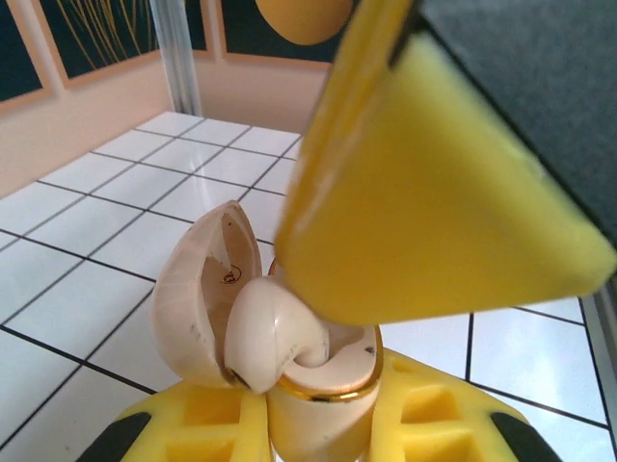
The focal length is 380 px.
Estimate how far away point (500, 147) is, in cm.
3.6
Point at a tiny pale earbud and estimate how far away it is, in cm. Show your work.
Location: (275, 331)
Edge pixels: (234, 375), (304, 304)
Size in pixels = sqrt((304 - 234)**2 + (375 - 304)**2) = 100 px
Physical size ~ 1.5 cm
Distance from the camera = focal length * physical size / size in pixels = 380 * 1.5 / 100 = 5.7 cm
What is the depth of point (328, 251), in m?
0.052
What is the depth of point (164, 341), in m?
0.059
